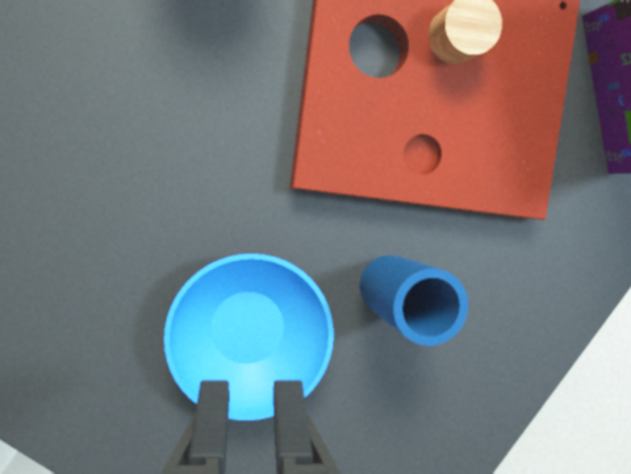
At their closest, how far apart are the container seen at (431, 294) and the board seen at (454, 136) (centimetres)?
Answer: 2.8
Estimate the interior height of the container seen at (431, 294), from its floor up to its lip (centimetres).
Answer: 5.3
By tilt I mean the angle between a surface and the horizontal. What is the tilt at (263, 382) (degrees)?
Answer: 39
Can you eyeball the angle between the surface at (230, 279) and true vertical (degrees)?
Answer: 51
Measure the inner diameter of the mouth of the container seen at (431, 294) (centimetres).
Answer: 2.6
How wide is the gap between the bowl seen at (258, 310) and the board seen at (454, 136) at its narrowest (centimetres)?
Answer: 3.5
